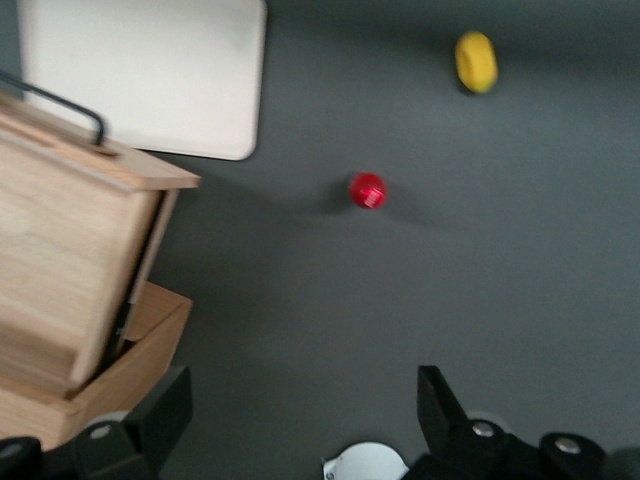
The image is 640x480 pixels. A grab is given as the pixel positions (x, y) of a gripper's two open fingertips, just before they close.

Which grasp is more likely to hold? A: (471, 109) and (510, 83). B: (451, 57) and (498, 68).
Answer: B

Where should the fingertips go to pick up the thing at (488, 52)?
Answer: [[454, 79], [494, 52]]

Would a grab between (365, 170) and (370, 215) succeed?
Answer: Yes

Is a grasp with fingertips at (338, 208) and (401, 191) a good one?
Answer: Yes

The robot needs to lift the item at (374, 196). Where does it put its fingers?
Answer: [[352, 166], [383, 217]]

